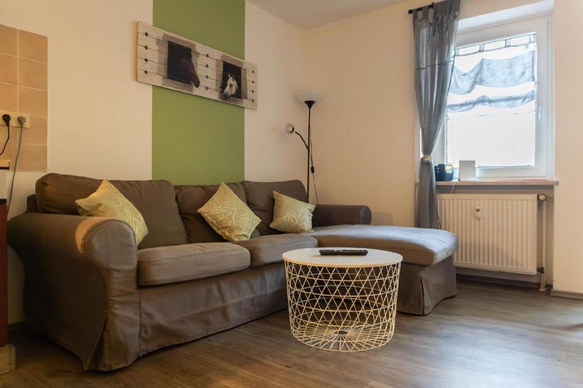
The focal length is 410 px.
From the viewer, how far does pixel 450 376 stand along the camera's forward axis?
172cm

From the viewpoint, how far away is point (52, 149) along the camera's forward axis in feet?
8.15

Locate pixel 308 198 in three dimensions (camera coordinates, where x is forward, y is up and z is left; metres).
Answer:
(4.55, -0.05, -0.19)

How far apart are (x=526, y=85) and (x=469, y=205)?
1.11 meters

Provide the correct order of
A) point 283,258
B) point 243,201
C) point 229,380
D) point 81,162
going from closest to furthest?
point 229,380 < point 283,258 < point 81,162 < point 243,201

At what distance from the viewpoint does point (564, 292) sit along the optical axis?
3.04 m

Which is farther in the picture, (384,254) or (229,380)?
(384,254)

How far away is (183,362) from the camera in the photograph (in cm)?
188

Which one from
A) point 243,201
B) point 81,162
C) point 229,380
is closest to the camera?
point 229,380

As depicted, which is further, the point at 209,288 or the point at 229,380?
the point at 209,288

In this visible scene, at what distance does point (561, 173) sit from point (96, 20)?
3.43m

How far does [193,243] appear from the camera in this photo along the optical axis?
2490 mm

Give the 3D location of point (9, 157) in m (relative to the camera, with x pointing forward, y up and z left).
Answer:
(2.30, 0.20, 1.57)

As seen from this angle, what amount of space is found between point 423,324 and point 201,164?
2.05 meters

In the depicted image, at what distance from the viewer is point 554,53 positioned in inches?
123

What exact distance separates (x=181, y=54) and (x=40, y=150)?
128cm

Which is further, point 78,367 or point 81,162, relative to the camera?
point 81,162

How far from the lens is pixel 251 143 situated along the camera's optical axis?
3885 mm

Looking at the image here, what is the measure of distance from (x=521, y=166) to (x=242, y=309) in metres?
2.63

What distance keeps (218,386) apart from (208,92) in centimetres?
242

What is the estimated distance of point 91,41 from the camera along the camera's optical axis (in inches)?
105

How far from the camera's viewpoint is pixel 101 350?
5.78 feet

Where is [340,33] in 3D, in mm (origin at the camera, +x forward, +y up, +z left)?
(4320, 1677, -507)
